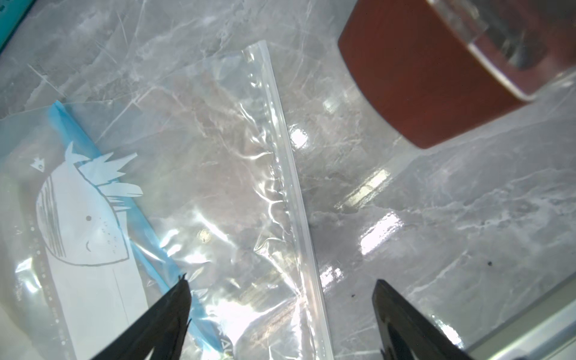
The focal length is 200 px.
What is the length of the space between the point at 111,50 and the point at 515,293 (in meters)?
0.347

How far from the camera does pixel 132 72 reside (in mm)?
169

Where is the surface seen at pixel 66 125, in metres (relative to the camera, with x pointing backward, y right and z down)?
(-0.169, -0.181, -0.039)

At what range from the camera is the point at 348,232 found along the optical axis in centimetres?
14.7

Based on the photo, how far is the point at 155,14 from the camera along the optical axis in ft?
0.537

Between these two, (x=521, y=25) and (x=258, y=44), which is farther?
(x=258, y=44)

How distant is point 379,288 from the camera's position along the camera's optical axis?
3.54 inches

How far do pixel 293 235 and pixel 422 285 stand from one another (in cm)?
9.5

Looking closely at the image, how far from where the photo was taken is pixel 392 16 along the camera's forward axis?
90 mm

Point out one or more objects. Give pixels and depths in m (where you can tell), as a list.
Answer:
- ridged zipper track (293, 174): 0.152 m
- zip-top bag (234, 174): 0.159 m
- clear plastic lid (499, 40)
- brown box (420, 78): 0.097 m

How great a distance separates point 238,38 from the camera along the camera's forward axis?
0.154m

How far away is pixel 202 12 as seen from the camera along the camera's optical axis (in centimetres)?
15.8

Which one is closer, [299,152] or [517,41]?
[517,41]

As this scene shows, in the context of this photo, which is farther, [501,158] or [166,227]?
[166,227]

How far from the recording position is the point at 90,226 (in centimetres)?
16.2

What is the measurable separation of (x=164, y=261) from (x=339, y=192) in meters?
0.154

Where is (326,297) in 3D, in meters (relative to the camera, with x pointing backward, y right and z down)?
(-0.152, 0.033, 0.085)

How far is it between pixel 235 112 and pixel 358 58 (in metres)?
0.093
